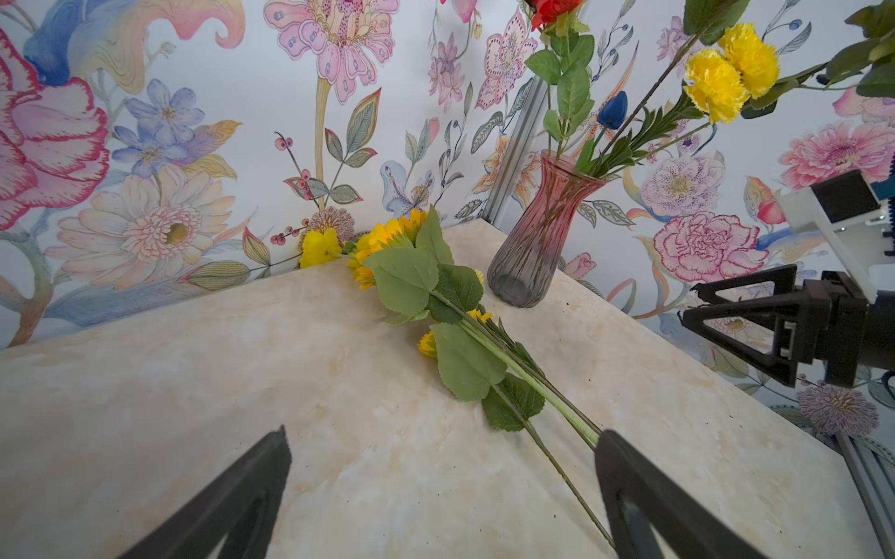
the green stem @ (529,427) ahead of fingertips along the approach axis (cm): 15
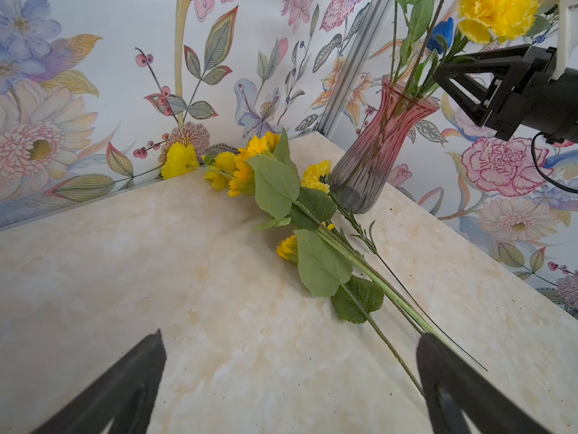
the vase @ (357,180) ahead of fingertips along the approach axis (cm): 37
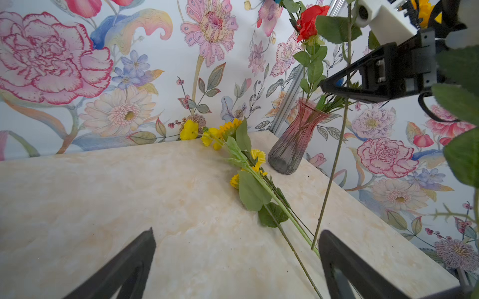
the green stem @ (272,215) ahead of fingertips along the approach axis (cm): 19
